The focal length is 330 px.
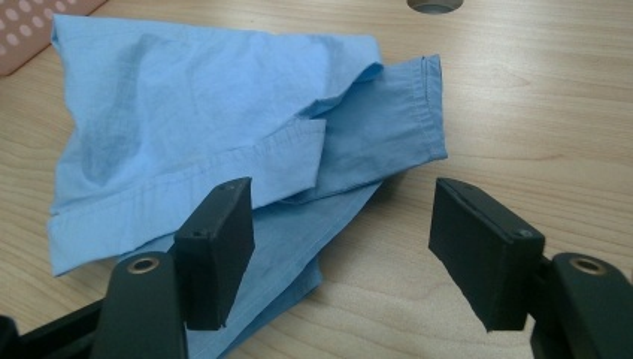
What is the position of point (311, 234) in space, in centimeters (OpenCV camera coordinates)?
(-0.2, 2.6, 15.2)

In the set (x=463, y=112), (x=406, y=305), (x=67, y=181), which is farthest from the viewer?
(x=463, y=112)

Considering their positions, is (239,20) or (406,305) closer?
(406,305)

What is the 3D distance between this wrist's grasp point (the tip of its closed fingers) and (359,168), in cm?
5.2

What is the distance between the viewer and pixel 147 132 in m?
0.192

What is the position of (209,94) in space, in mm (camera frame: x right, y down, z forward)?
(-63, -50, 193)

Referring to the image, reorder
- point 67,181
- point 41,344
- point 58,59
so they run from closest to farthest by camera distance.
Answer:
point 41,344, point 67,181, point 58,59

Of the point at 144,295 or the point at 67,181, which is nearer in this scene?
the point at 144,295

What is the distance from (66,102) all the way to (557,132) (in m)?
0.294

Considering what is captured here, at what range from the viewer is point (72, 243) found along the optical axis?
164 millimetres

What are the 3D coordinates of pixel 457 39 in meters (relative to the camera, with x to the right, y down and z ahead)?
(0.115, -0.113, 0.262)

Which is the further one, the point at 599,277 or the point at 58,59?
the point at 58,59

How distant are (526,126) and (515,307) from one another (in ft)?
0.562

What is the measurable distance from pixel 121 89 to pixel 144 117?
2.2 centimetres

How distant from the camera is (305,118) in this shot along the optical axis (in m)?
0.165

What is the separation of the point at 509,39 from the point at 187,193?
263 mm

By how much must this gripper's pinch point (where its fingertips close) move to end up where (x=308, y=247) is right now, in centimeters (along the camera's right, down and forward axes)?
(-1.2, 2.5, 3.6)

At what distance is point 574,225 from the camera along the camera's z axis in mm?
164

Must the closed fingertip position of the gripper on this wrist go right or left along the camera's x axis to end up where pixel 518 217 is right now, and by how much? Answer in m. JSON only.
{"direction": "right", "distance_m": 0.038}

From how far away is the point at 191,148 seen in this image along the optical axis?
180 millimetres

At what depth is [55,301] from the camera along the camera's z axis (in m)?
0.174

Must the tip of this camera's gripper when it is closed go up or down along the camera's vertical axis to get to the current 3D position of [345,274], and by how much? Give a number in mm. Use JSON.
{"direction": "down", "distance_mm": 42}

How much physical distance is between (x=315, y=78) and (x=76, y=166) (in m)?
0.148

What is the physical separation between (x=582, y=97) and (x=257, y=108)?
211mm

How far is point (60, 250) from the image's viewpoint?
16.3 centimetres

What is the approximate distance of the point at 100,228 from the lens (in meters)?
0.166

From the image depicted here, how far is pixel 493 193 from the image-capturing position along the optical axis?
0.590ft
